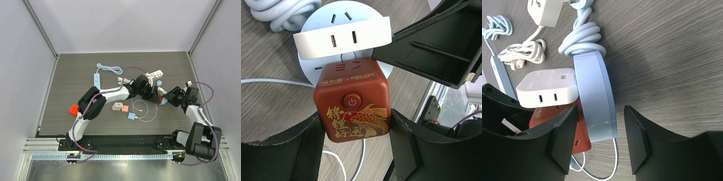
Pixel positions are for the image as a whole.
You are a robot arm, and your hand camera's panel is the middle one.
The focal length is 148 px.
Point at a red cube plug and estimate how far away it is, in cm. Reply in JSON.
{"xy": [352, 102], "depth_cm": 10.6}
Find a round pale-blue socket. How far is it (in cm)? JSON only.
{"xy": [327, 19], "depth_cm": 13.3}
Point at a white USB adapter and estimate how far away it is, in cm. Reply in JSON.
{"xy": [341, 39], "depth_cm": 10.8}
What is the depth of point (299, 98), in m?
0.174
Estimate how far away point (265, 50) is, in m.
0.148
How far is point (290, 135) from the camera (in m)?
0.078
